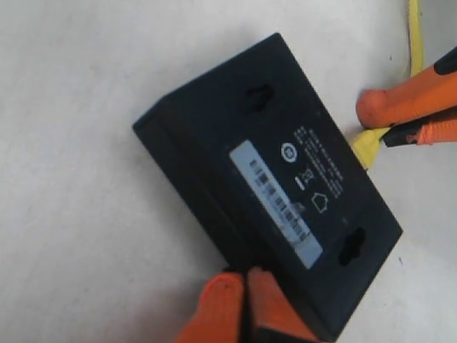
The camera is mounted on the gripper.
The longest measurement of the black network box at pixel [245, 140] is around 3.2 inches.
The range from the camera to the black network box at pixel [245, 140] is 4.6 inches.
